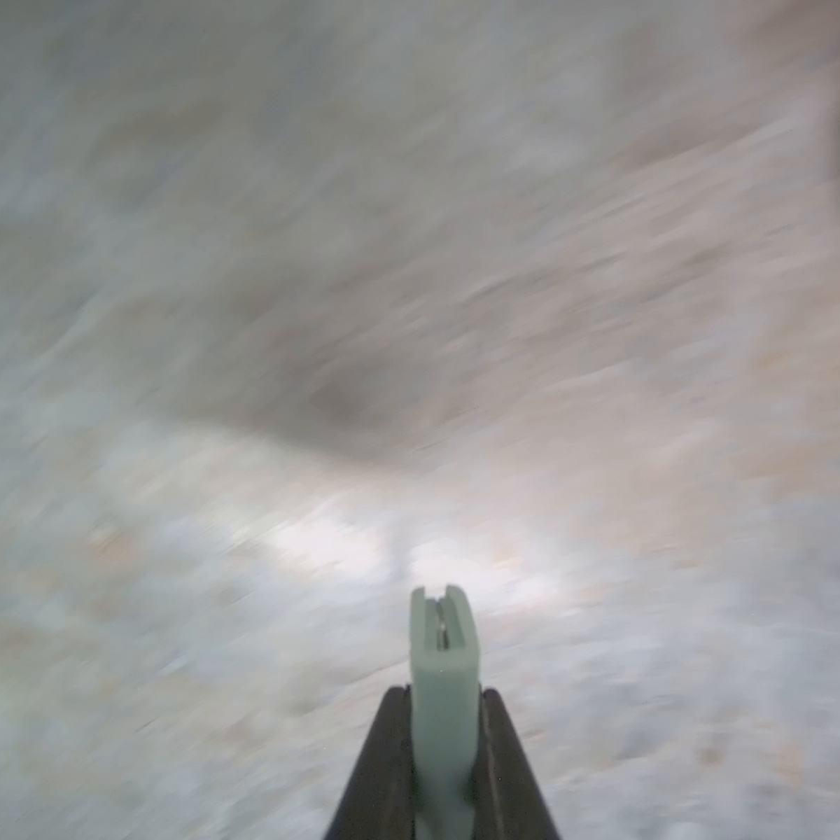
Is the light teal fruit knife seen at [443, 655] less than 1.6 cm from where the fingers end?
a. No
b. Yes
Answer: a.
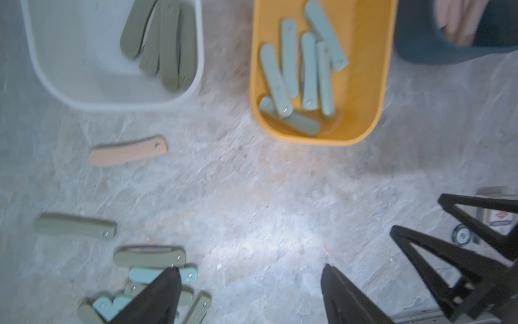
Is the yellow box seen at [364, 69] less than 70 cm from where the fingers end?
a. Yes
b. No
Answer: a.
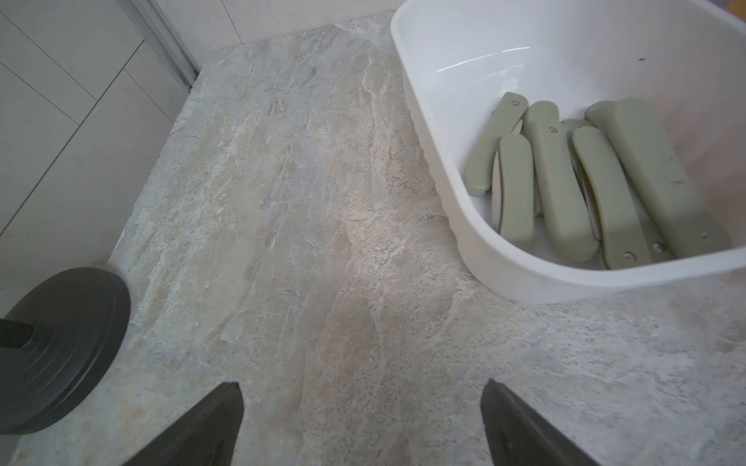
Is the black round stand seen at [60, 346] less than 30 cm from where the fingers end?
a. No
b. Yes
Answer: b.
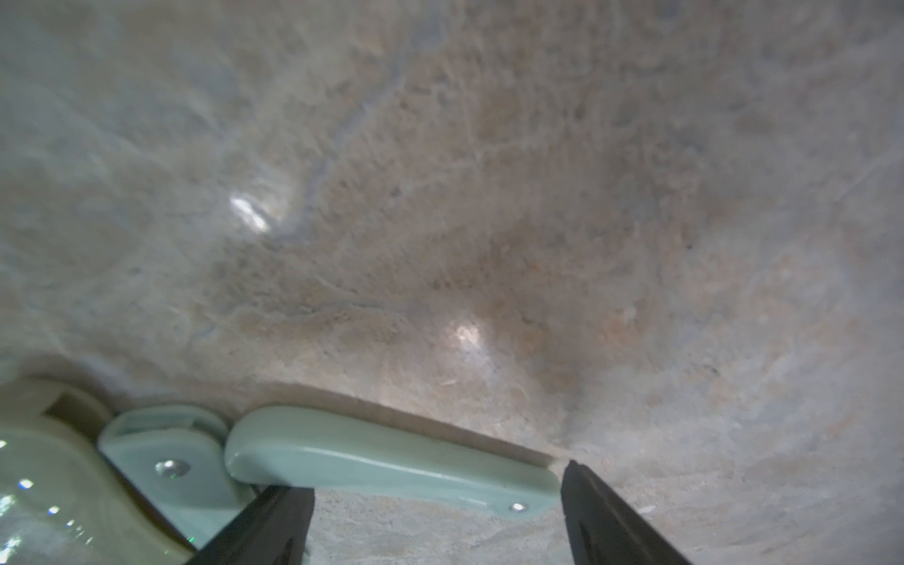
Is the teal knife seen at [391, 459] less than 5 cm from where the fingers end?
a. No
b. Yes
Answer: b.
